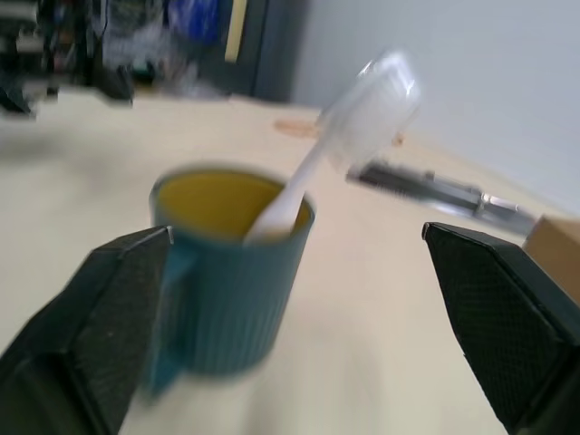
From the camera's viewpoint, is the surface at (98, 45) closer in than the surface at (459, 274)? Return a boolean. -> false
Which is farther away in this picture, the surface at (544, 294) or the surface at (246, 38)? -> The surface at (246, 38), by depth.
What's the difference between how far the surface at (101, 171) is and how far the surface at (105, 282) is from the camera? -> About 26.1 cm further away.
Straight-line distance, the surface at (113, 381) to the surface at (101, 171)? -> I'd say 30.4 cm.
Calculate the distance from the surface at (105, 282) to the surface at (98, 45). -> Somewhere around 24.5 cm.
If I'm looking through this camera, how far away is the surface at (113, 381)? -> 6.4 cm, roughly.
